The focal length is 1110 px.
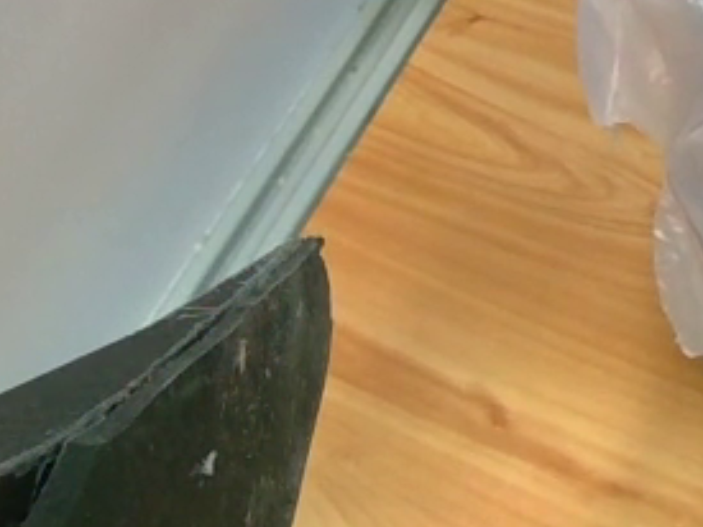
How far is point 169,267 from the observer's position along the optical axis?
1.777ft

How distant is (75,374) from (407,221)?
0.394 meters

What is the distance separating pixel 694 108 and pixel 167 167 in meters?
0.348

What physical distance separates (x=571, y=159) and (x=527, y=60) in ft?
0.195

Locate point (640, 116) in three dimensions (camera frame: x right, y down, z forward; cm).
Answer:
(5.2, -2.7, 19.6)

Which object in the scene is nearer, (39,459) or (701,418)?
(39,459)

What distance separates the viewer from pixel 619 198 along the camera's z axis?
48.0 cm

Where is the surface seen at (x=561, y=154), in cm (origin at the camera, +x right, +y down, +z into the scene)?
(9.5, -4.9, 49.4)

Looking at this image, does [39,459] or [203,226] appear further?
[203,226]

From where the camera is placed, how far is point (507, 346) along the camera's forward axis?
1.515 feet

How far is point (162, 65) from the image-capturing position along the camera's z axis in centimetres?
47.1

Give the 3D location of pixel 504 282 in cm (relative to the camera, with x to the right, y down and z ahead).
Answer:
(6.6, 0.8, 47.4)

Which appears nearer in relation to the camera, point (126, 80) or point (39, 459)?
point (39, 459)

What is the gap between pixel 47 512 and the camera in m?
0.082

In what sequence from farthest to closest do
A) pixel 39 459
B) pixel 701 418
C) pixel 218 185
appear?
pixel 218 185 > pixel 701 418 > pixel 39 459

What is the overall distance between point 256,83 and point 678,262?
0.357 m

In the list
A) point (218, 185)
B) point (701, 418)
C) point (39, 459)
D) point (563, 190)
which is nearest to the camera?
point (39, 459)

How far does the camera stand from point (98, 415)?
95 mm

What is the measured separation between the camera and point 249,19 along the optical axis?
0.510 metres

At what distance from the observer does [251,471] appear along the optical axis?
12.4 centimetres

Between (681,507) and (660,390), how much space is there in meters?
0.047

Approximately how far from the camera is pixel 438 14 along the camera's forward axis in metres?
0.548

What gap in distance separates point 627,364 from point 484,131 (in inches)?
5.08
